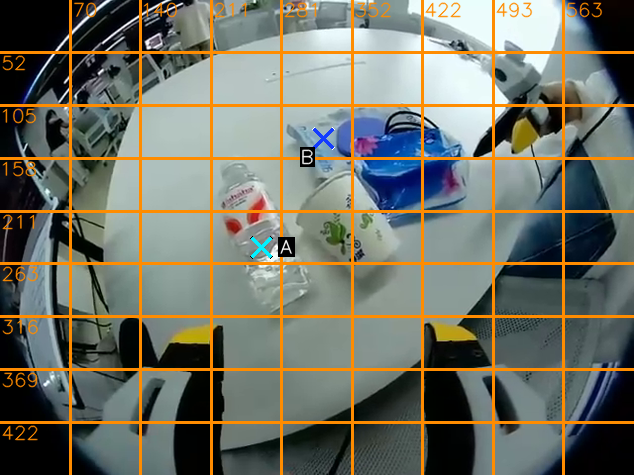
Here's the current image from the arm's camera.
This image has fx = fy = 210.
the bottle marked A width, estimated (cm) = 4.8
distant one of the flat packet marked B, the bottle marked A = flat packet
